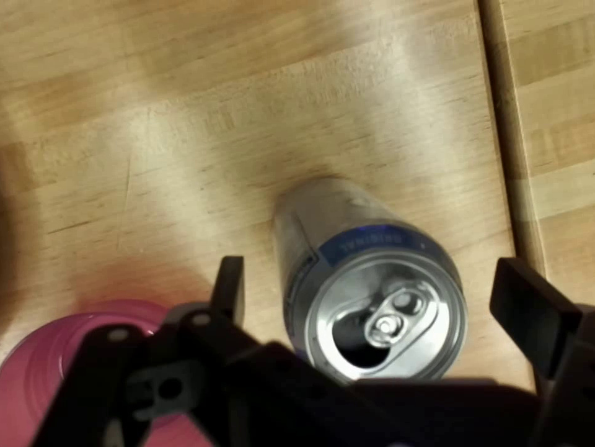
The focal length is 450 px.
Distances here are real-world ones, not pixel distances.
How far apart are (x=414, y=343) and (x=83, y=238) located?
18.9cm

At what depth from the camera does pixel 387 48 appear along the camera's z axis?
24.8cm

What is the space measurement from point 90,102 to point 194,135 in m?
0.06

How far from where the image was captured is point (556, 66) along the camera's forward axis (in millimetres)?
259

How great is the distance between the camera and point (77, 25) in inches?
9.01

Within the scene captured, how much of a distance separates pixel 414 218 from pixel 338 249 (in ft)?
0.41

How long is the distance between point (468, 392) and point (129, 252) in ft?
0.69

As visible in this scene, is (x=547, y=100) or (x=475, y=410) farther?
(x=547, y=100)

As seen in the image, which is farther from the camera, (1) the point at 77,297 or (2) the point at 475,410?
(1) the point at 77,297

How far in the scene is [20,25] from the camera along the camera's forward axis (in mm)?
227

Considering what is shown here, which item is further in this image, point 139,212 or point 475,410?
point 139,212

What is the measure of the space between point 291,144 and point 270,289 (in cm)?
8.5

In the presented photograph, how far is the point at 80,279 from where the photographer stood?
0.26 metres

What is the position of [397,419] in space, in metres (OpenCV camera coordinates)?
(0.018, 0.035, 0.081)

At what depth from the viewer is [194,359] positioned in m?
0.10

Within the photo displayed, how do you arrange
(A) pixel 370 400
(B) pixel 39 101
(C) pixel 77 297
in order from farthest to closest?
(C) pixel 77 297 → (B) pixel 39 101 → (A) pixel 370 400

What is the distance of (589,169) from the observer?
0.27 metres

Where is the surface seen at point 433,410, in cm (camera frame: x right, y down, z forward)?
(2.6, 3.6, 8.7)

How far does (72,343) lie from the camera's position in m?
0.26

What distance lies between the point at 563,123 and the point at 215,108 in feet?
0.65

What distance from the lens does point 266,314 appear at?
0.888ft

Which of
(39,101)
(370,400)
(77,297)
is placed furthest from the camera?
(77,297)

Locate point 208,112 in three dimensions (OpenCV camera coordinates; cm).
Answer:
(-4.8, -6.0, 24.3)
